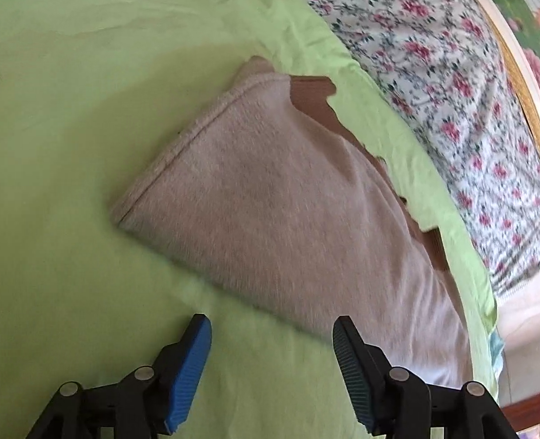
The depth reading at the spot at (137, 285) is 97 mm.
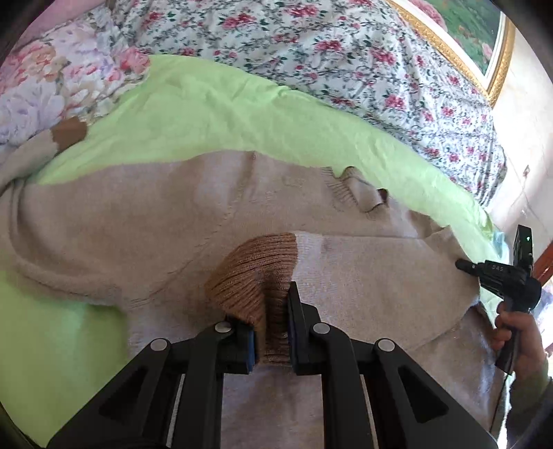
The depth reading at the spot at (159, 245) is 137 mm.
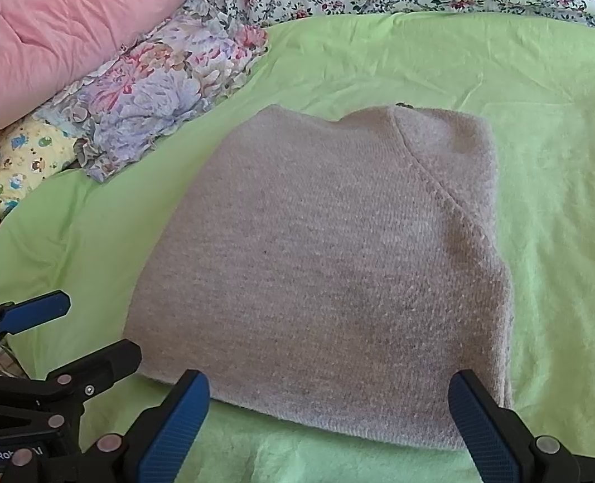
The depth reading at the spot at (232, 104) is 576 mm.
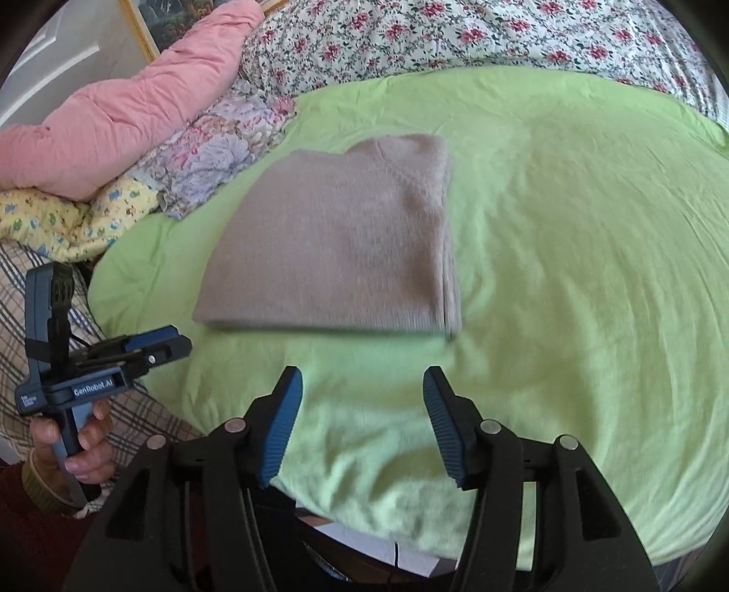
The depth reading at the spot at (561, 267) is 157 mm.
